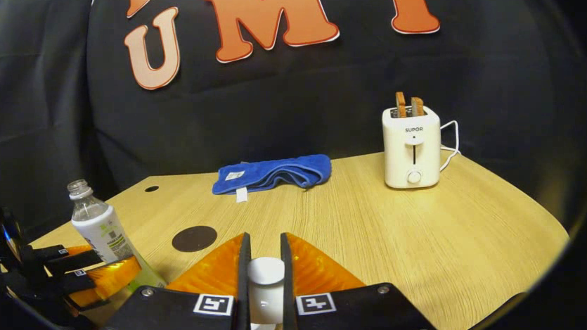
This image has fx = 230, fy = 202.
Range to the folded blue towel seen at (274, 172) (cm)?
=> 58.4 centimeters from the camera.
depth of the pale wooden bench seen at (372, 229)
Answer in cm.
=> About 34.7 centimeters.
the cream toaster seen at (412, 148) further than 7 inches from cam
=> yep
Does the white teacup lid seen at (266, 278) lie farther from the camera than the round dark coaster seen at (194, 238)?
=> nope
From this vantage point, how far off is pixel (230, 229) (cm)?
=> It's 42.6 centimeters away.
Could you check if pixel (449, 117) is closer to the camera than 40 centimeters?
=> nope
